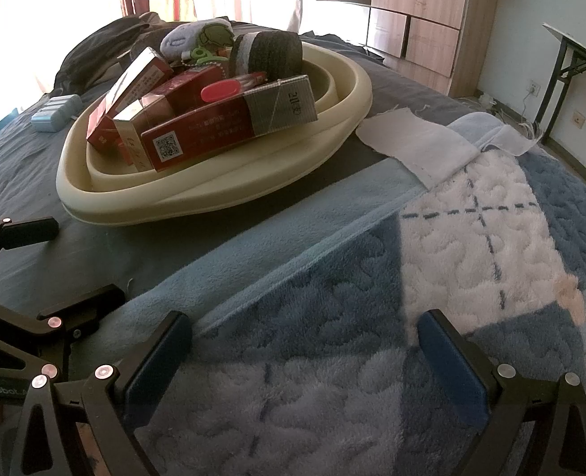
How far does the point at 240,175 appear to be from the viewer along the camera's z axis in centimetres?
13.4

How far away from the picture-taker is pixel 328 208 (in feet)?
0.483

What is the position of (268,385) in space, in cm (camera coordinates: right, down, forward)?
(-1.0, 5.9, 10.0)

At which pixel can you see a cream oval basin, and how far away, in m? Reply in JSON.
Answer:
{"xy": [220, 193], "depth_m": 0.130}

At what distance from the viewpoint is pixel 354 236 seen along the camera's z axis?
0.448ft

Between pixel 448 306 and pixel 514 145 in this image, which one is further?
pixel 514 145

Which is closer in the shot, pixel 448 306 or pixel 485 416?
pixel 485 416

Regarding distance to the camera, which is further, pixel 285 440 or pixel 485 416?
pixel 285 440

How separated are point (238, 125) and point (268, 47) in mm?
114

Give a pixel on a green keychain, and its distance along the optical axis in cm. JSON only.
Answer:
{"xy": [202, 56], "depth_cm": 18.3}

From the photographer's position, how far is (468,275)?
11.6 centimetres

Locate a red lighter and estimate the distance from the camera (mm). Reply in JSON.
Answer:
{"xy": [229, 88], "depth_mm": 130}

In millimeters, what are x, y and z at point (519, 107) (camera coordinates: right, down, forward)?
(1419, -826, 1161)

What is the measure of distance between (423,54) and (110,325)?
71.55 inches

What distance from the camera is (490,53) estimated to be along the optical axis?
1126 mm

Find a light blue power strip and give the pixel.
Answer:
(55,119)

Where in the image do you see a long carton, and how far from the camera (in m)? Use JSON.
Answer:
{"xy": [229, 126], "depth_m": 0.127}

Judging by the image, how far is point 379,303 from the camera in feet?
0.381

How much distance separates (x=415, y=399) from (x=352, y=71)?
23.2cm

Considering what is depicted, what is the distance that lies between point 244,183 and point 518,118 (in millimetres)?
1928

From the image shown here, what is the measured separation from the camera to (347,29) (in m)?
1.589

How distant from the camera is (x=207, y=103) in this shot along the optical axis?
0.132 m

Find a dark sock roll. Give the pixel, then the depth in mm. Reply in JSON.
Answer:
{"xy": [267, 52], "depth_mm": 186}
